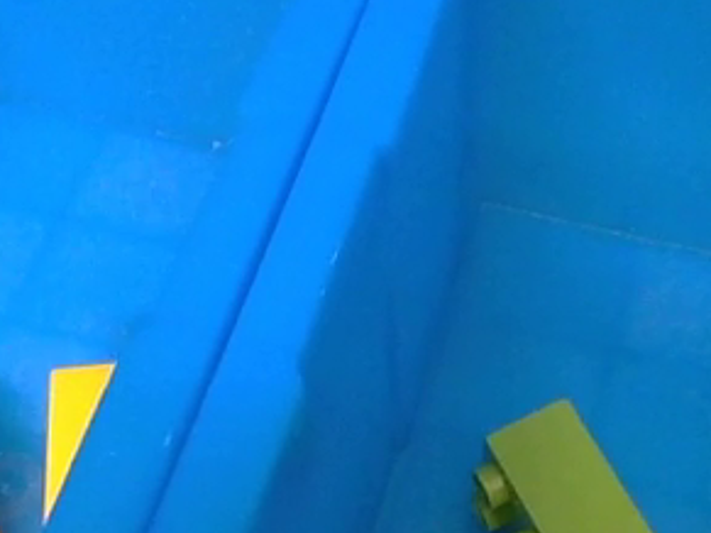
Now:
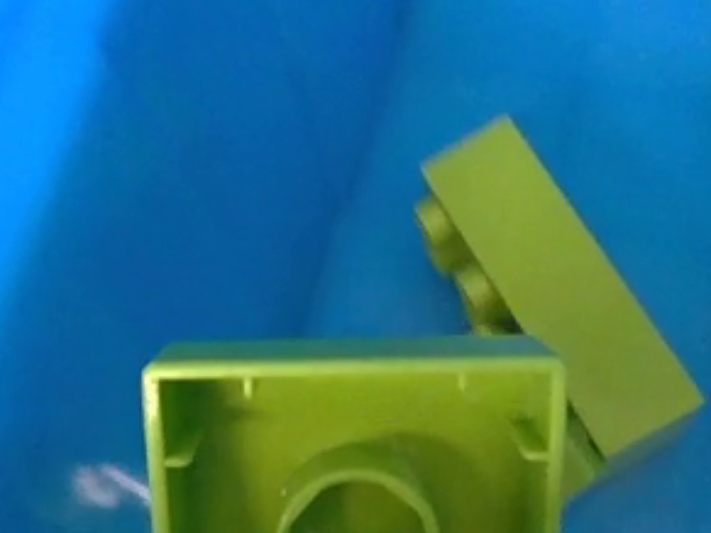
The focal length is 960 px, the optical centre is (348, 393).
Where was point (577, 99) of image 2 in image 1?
[612, 363]
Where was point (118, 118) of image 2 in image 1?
[300, 430]
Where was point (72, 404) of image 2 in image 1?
out of view
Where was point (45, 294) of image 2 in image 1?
out of view
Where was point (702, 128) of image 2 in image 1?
out of view
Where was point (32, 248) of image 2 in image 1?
out of view
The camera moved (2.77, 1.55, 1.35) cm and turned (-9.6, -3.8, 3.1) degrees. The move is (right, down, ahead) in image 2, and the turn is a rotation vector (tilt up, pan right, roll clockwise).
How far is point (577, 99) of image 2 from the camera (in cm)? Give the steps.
In image 1: (612, 363)
Lens distortion: small
With the camera's turn undone = (612, 363) rotated by (9.6, 3.8, -3.1) degrees = (682, 180)
Disparity in x = 682 - 577 = 105 px
Pixels from centre = 682 - 348 = 334 px
Depth = (focal length * move right - pixels from centre * move ahead) / disparity = (960 * 2.77 - 334 * 1.35) / 105 = (2659.2 - 450.9) / 105 = 2208.3 / 105 = 21.0 cm
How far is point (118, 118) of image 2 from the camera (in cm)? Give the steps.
In image 1: (300, 430)
Lens distortion: small
With the camera's turn undone = (300, 430) rotated by (9.6, 3.8, -3.1) degrees = (361, 269)
Disparity in x = 361 - 118 = 243 px
Pixels from centre = 361 - 348 = 13 px
Depth = (focal length * move right - pixels from centre * move ahead) / disparity = (960 * 2.77 - 13 * 1.35) / 243 = (2659.2 - 17.55) / 243 = 2641.65 / 243 = 10.9 cm
